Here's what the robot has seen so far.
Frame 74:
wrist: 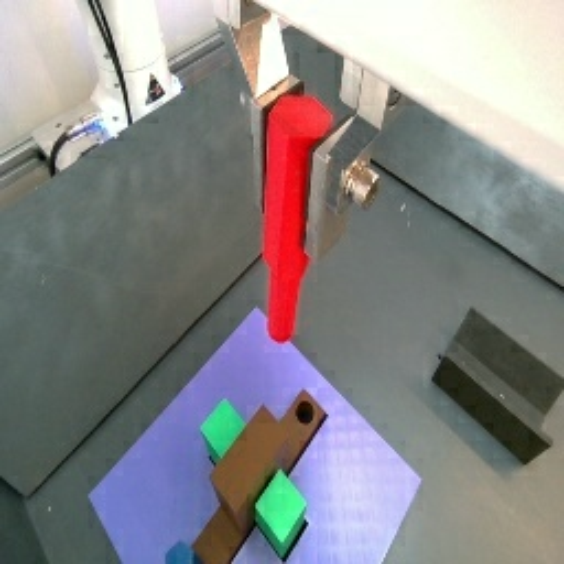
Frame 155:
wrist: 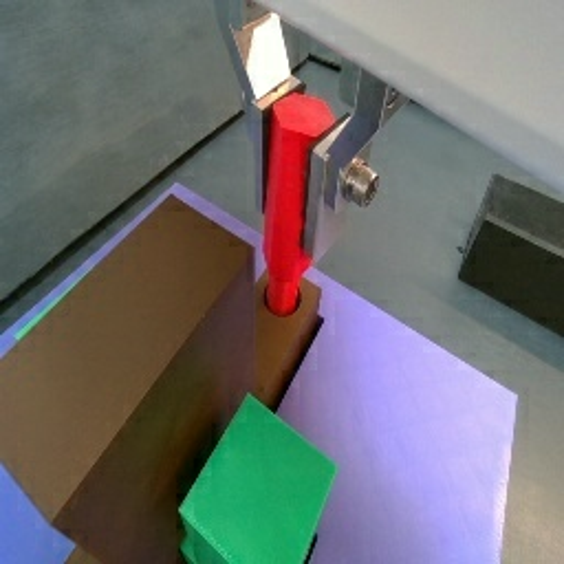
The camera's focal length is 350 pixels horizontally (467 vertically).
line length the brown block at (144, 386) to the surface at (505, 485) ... 157 millimeters
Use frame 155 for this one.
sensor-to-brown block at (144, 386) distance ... 71 millimeters
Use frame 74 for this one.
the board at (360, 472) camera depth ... 340 millimeters
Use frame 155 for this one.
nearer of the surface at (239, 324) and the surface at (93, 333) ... The surface at (93, 333)
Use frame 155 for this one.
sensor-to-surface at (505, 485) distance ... 149 millimeters
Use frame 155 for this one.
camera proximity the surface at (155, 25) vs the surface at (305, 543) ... The surface at (305, 543)
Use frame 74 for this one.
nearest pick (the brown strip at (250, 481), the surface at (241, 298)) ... The brown strip at (250, 481)
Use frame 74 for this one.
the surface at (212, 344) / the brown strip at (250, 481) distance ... 228 millimeters
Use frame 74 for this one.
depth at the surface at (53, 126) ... 685 millimeters
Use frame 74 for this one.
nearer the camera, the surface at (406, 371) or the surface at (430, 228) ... The surface at (406, 371)
